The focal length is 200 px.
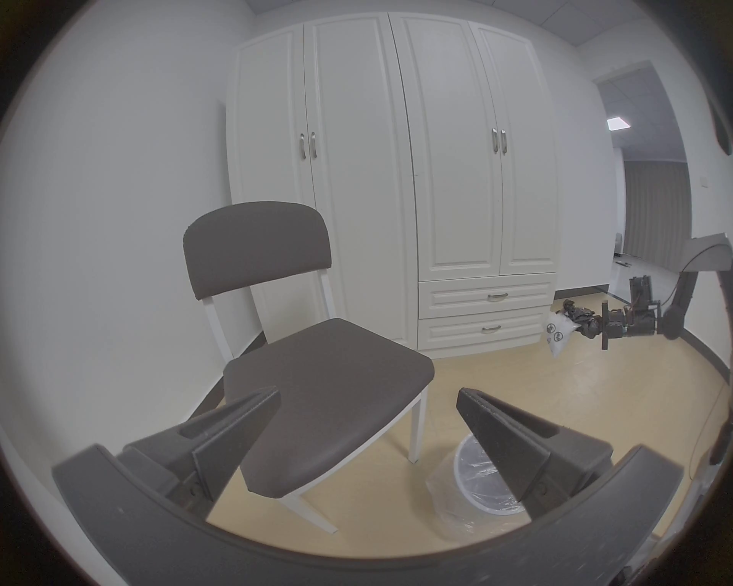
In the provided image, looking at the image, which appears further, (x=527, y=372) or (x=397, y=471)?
(x=527, y=372)

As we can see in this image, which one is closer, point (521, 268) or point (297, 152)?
point (297, 152)

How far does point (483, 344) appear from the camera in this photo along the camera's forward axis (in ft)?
3.17

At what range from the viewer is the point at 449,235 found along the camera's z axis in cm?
77.3

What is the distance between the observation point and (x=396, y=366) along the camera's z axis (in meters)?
0.38

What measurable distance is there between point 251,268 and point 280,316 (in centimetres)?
54.5

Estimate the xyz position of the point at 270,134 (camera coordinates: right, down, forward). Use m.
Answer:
(-0.396, -0.665, 0.636)

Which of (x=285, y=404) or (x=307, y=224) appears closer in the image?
(x=285, y=404)

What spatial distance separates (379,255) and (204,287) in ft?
2.07

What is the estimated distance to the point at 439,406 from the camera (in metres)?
0.72

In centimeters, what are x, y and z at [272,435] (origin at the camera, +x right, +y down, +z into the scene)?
(-14.1, 21.4, 24.3)

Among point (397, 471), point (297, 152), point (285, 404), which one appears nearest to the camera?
point (285, 404)

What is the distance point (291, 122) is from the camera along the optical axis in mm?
619

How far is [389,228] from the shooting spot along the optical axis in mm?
774

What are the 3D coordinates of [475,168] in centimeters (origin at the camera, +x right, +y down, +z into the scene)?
(45.2, -51.6, 66.5)

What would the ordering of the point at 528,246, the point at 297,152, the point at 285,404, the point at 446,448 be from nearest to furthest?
the point at 285,404 < the point at 446,448 < the point at 297,152 < the point at 528,246

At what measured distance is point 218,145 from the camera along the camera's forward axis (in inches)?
31.43

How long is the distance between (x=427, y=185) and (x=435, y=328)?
2.115ft

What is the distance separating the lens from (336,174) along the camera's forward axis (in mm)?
703

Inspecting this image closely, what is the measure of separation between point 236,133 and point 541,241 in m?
1.51

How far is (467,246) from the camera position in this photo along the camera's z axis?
0.79 meters

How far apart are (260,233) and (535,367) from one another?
130.2 cm

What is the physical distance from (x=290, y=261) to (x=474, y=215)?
29.19 inches
